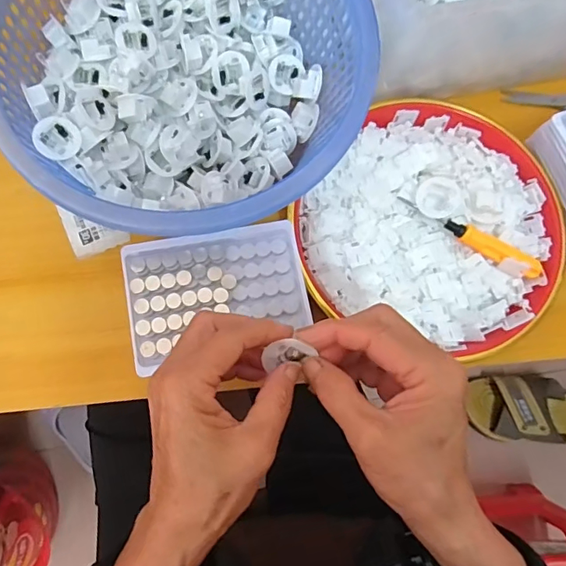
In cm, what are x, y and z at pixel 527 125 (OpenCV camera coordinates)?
(22.7, -14.9, 48.7)

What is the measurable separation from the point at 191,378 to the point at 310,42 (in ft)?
1.031

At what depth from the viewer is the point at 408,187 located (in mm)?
409

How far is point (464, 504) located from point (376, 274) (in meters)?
0.189

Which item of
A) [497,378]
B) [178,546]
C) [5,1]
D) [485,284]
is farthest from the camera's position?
[497,378]

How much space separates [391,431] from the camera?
0.240 meters

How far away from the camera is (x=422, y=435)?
0.785ft

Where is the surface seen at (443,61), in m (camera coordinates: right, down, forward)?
(0.133, -0.189, 0.429)

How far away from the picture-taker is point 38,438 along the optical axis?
31.51 inches

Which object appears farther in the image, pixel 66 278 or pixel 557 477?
pixel 557 477

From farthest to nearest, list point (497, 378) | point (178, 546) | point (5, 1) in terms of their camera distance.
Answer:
point (497, 378)
point (5, 1)
point (178, 546)

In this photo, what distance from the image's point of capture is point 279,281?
0.355 meters

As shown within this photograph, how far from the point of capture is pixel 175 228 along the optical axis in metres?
0.299

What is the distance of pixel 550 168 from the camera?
1.390 ft

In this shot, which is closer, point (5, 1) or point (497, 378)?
point (5, 1)

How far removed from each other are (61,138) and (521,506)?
0.884 metres

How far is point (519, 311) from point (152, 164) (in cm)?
31.4

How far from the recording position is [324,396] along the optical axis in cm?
26.0

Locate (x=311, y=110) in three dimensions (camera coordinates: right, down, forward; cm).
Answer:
(2.1, -14.3, 40.2)

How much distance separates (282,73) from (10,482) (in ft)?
2.123

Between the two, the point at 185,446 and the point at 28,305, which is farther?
the point at 28,305

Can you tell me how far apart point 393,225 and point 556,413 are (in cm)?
70.2

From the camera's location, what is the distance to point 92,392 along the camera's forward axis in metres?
0.368
